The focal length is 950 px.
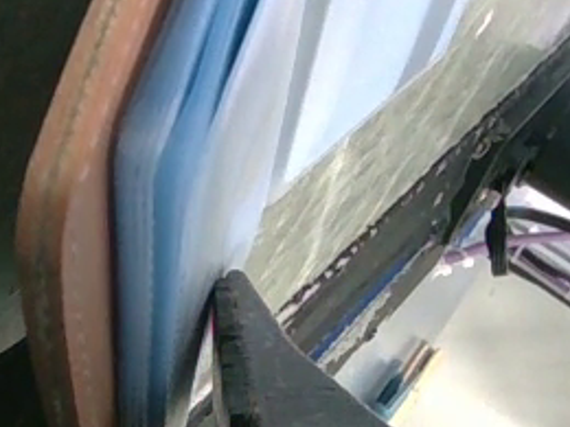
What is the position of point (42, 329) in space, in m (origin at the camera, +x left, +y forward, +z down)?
(0.022, 0.085, 0.011)

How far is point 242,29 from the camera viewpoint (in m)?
0.109

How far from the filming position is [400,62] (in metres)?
0.216

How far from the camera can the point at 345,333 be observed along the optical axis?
1.295ft

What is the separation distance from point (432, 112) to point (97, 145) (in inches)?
9.27

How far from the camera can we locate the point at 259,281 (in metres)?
0.248

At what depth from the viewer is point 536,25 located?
1.269 feet

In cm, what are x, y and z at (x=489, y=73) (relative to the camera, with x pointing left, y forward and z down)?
(-7.8, 36.7, -5.4)

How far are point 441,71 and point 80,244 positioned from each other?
0.711 ft

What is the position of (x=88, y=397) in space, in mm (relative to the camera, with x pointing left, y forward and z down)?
(20, 96, 19)

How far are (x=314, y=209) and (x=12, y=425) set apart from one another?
0.571ft

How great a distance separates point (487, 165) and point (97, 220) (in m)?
0.380

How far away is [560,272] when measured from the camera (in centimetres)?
87.2

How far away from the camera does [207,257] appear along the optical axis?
0.124 m

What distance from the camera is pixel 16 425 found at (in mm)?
84

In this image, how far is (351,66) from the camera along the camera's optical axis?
0.190 metres

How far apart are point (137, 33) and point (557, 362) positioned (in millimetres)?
1065
